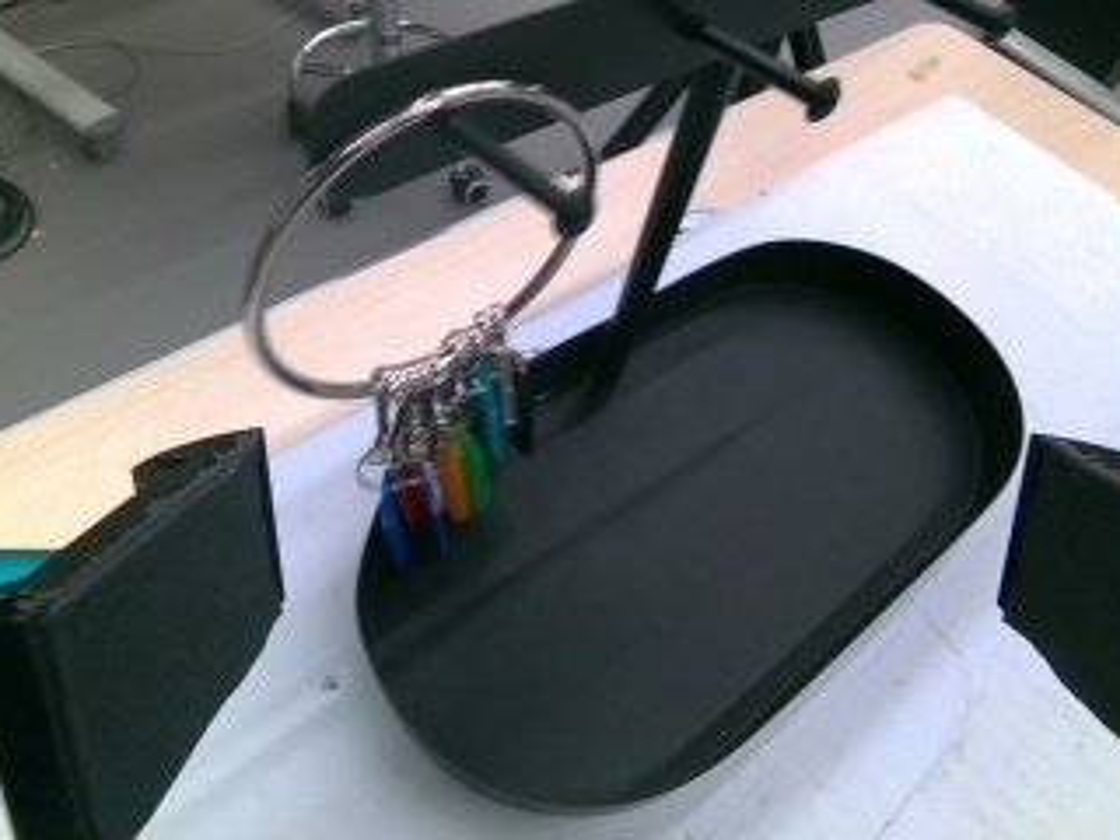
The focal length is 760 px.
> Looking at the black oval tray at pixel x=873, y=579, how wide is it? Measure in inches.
5.2 inches.
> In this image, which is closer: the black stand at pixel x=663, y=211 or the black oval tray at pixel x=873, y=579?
The black stand.
